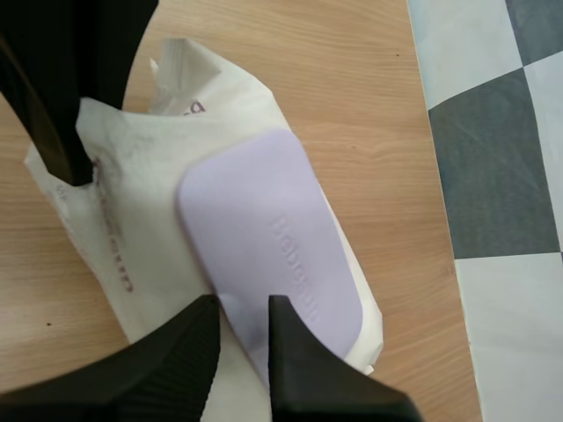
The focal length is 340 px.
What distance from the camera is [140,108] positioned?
21.1 centimetres

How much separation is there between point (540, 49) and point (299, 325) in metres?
0.304

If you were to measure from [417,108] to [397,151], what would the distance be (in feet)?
0.198

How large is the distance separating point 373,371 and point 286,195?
7.46 inches

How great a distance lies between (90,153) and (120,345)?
0.396ft

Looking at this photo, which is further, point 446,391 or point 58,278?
point 446,391

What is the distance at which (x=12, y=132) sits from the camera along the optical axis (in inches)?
7.02

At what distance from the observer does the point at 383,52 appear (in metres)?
0.327

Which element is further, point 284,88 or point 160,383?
point 284,88

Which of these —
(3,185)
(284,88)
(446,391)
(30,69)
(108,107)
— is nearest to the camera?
(30,69)

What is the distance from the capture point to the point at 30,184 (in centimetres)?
17.8

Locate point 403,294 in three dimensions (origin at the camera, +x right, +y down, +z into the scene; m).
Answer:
(0.102, 0.069, 0.289)

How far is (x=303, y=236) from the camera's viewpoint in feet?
0.468

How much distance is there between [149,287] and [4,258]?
10.7 cm

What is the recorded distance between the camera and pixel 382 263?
0.284m

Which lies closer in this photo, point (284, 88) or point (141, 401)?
point (141, 401)

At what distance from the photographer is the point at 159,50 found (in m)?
0.223

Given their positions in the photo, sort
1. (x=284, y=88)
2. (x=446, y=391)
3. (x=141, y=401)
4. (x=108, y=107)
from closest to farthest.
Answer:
(x=141, y=401) → (x=108, y=107) → (x=284, y=88) → (x=446, y=391)

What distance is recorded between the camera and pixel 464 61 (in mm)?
312

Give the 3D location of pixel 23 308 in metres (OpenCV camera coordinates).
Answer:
(-0.130, 0.047, 0.169)

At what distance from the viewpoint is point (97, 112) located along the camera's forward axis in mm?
114

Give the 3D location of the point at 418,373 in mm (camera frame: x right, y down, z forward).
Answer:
(113, 133, 284)

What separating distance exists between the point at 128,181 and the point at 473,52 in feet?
1.063
